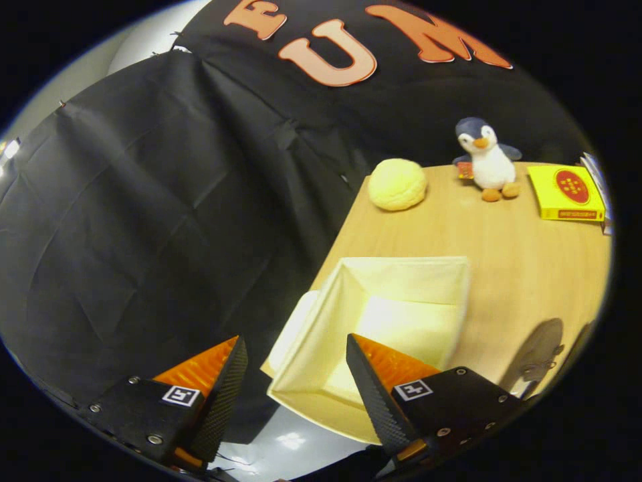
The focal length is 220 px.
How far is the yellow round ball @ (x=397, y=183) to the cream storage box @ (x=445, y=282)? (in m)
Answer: about 0.336 m
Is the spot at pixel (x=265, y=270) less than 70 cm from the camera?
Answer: no
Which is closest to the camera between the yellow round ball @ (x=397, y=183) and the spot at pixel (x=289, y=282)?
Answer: the yellow round ball @ (x=397, y=183)
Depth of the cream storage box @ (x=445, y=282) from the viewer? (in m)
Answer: about 0.279 m
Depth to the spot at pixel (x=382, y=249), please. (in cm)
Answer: about 56.2 cm
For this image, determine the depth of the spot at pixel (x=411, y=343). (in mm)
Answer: about 329 mm
